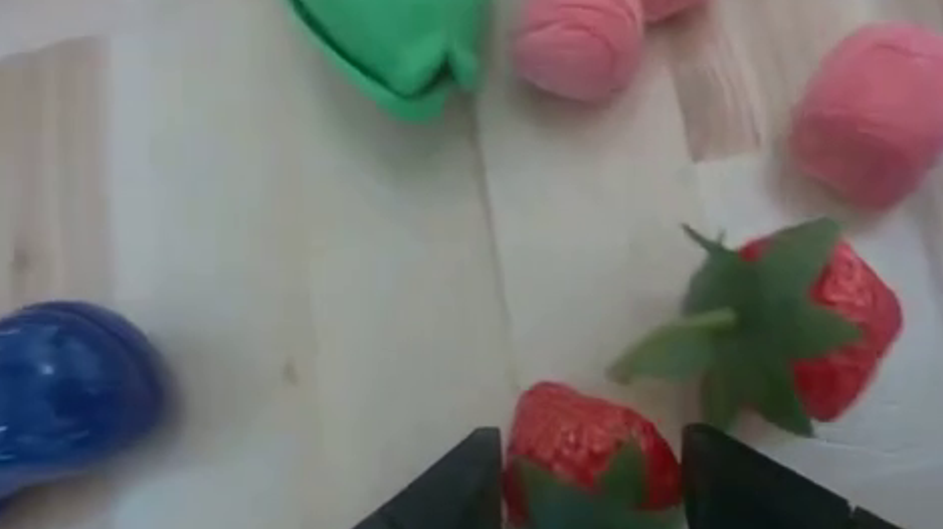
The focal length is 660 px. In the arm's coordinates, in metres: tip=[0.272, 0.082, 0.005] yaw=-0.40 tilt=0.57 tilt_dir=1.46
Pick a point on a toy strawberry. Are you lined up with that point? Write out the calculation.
Toy strawberry: at (785, 332)
Spot straight below the gripper: (594, 449)
Error right in the picture ~ 0.029 m
Error up in the picture ~ 0.018 m
Picture right, in the arm's axes = (cos(yaw), sin(yaw)) = (cos(-0.40), sin(-0.40)) = (0.921, -0.389)
Picture up, in the arm's axes = (-sin(yaw), cos(yaw)) = (0.389, 0.921)
Move = error right * picture right + error up * picture up = 0.029 * (0.921, -0.389) + 0.018 * (0.389, 0.921) = (0.034, 0.005) m
Goal = tip + move = (0.272, 0.082) + (0.034, 0.005) = (0.306, 0.087) m
Distance to move = sqrt(0.034**2 + 0.005**2) = 0.034 m
Lined up (within 0.02 m)? 0.034 >= 0.02, so no
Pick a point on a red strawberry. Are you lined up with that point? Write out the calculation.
Red strawberry: at (835, 375)
Spot straight below the gripper: (594, 449)
Error right in the picture ~ 0.037 m
Error up in the picture ~ 0.011 m
Picture right, in the arm's axes = (cos(yaw), sin(yaw)) = (cos(-0.40), sin(-0.40)) = (0.921, -0.389)
Picture up, in the arm's axes = (-sin(yaw), cos(yaw)) = (0.389, 0.921)
Move = error right * picture right + error up * picture up = 0.037 * (0.921, -0.389) + 0.011 * (0.389, 0.921) = (0.038, -0.004) m
Goal = tip + move = (0.272, 0.082) + (0.038, -0.004) = (0.310, 0.078) m
Distance to move = sqrt(0.038**2 + (-0.004)**2) = 0.038 m
Lined up (within 0.02 m)? 0.038 >= 0.02, so no
